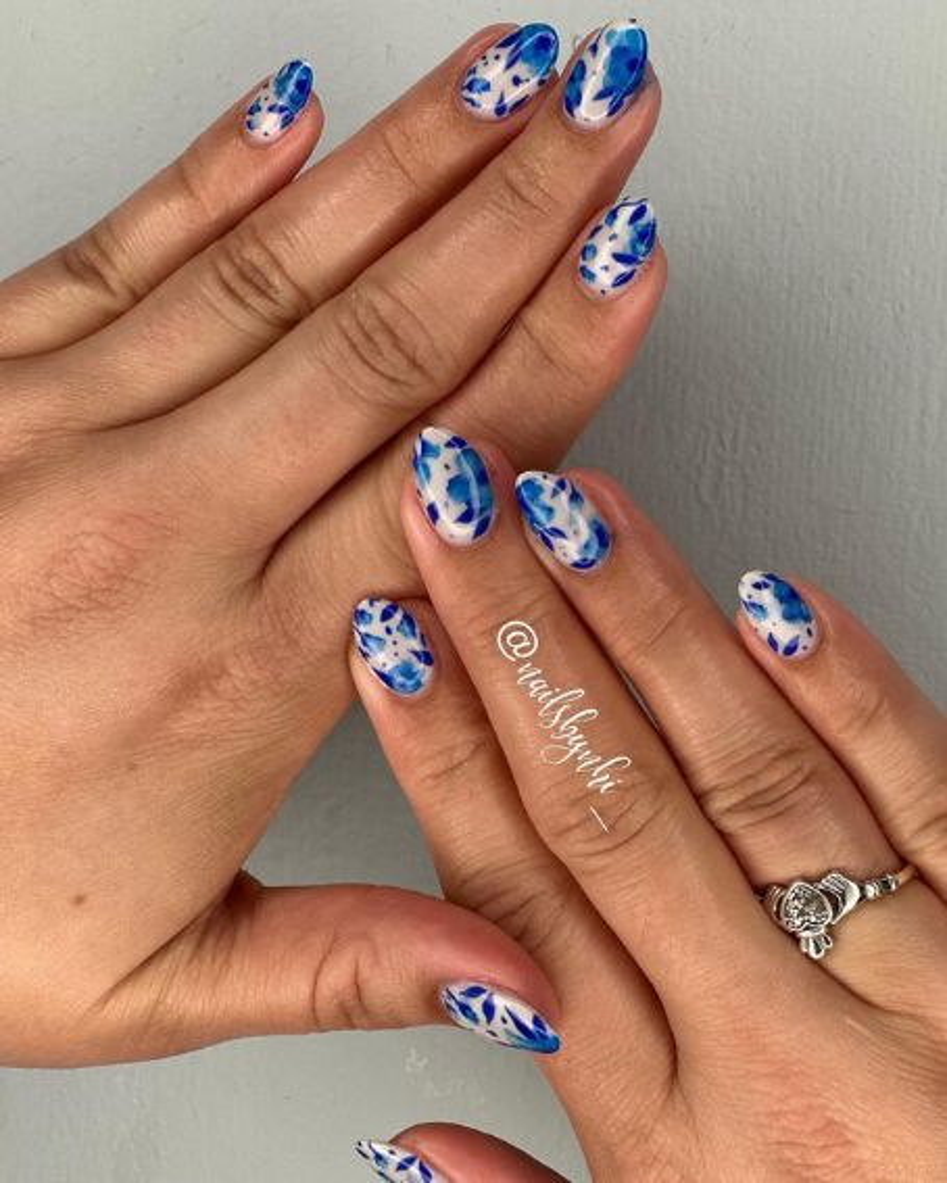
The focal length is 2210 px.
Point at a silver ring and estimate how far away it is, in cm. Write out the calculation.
Location: (827, 904)
Edges: (774, 921), (916, 873)
Size in pixels = √((916 - 774)² + (921 - 873)²) = 150 px
Physical size ≈ 1.9 cm
Distance = focal length · physical size / size in pixels = 2210 · 1.9 / 150 = 28.0 cm
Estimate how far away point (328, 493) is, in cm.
30.4
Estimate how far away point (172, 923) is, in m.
0.29
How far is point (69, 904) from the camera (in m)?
0.29
